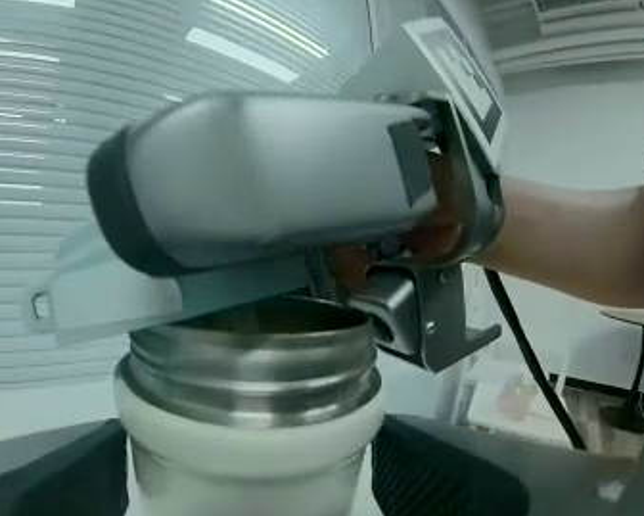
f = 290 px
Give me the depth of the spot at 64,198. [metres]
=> Close to 0.285m.
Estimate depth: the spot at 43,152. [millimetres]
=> 258mm, roughly.
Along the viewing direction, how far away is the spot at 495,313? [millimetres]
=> Somewhere near 1436mm.
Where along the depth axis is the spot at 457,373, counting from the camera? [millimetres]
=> It's about 1432mm away.
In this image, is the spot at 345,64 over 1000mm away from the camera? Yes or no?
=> No
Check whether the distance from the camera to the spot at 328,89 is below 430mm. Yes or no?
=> No
